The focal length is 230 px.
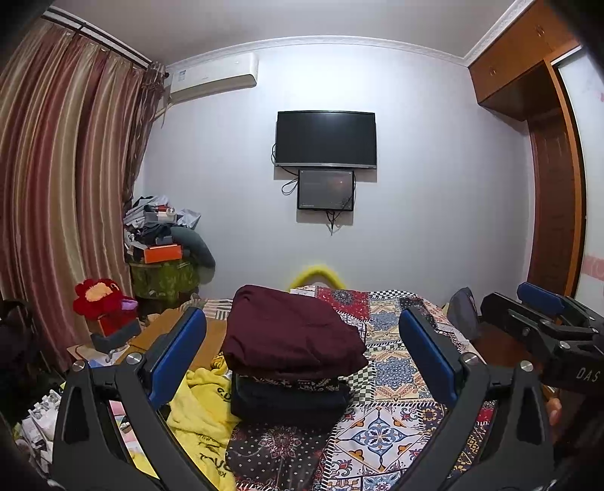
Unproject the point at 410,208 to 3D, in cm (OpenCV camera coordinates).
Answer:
(80.4, -25.9, 158.7)

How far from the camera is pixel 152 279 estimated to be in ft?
4.548

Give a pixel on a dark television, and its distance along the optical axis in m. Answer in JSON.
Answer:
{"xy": [325, 137], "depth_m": 1.520}

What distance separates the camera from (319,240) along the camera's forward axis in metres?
1.698

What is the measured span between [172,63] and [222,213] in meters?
1.726

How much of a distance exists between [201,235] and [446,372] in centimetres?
194.9

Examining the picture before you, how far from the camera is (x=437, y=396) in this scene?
0.070m

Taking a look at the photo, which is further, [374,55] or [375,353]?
[374,55]

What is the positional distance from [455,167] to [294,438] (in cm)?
196.6

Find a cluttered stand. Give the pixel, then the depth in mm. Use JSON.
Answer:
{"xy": [165, 260], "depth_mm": 1363}

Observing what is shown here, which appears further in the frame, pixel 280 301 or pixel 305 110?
pixel 305 110

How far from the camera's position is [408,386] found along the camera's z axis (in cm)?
46.2

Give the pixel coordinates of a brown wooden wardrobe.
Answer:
[544,132]

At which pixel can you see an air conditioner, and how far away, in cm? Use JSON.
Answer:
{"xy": [213, 77], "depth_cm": 144.8}

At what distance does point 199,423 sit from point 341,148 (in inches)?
64.95

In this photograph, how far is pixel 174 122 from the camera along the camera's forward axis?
1.682 meters

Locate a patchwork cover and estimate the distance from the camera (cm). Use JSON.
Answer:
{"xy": [396, 377], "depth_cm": 50.7}

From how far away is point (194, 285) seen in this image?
1724 millimetres

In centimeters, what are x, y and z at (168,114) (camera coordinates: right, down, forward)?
(-126.5, -121.5, 167.5)

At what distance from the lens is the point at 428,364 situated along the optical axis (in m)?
0.083

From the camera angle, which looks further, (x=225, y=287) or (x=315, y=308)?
(x=225, y=287)

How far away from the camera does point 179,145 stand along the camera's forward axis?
170.7 cm

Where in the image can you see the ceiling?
[264, 19]
